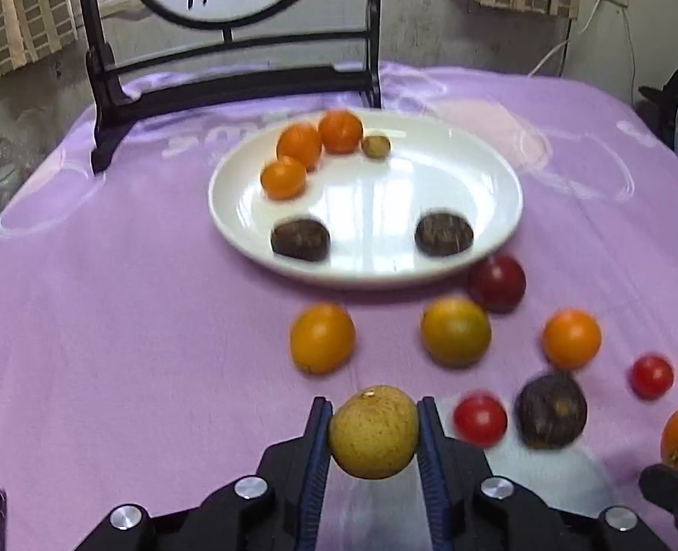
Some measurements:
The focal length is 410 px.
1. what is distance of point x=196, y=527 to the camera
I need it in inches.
2.5 inches.
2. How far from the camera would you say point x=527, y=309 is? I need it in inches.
10.4 inches.
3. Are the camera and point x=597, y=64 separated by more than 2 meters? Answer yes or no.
No.
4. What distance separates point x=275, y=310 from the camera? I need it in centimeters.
27.0 centimeters.
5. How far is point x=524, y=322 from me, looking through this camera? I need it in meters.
0.257 meters.
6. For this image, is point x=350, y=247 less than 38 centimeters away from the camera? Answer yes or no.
Yes.
